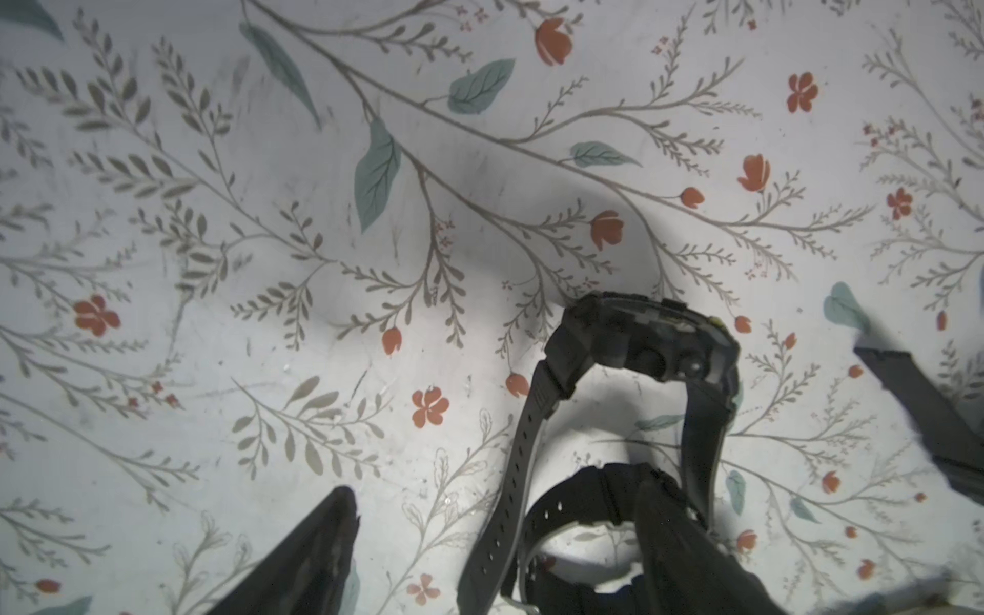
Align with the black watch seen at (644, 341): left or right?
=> Right.
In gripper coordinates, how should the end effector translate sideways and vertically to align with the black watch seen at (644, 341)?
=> Right by 4.7 centimetres, up by 3.1 centimetres.
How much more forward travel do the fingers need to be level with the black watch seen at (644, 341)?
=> 2.8 centimetres.
